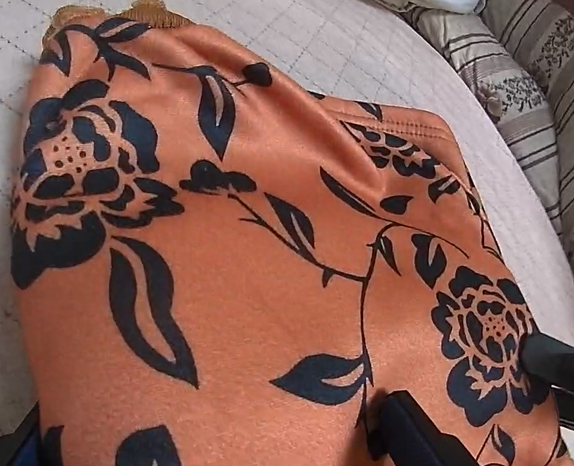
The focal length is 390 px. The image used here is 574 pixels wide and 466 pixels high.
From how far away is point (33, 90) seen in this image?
0.097m

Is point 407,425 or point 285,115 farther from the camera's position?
point 285,115

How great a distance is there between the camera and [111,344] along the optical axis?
0.212ft

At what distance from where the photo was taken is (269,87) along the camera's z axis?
0.452 feet

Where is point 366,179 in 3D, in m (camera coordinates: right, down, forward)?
(0.034, -0.023, 0.162)

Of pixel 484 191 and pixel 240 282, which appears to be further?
pixel 484 191

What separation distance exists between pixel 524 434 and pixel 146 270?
15.2 centimetres

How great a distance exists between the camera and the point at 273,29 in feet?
0.833

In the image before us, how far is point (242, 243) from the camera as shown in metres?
0.094

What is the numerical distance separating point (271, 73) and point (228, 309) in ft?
0.313

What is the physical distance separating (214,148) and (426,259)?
0.085 meters

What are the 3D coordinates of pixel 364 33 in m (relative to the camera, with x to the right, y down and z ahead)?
(0.082, -0.196, 0.337)

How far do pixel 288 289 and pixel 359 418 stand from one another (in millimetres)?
37

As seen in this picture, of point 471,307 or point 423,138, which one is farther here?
point 423,138

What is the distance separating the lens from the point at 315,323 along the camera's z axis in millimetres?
92

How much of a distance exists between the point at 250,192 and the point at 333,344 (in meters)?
0.051

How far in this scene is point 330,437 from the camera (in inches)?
3.00

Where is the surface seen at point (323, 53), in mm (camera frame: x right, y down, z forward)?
(32, -136, 270)

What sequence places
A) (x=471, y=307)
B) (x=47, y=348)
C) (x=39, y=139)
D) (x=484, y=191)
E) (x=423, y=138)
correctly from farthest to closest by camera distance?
(x=484, y=191) > (x=423, y=138) > (x=471, y=307) > (x=39, y=139) > (x=47, y=348)

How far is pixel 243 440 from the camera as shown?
64mm

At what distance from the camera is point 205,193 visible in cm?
10.5

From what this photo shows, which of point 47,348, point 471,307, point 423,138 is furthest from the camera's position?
point 423,138

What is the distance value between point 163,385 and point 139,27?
0.115 m
